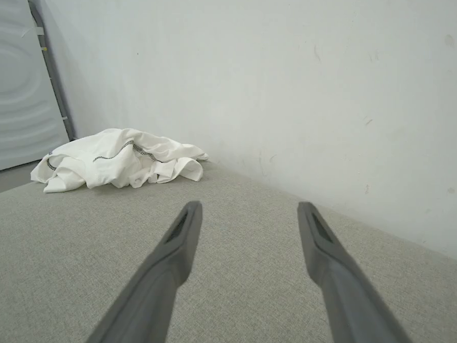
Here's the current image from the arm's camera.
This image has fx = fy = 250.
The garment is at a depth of 40.4 cm.
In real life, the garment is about 29.9 cm long.
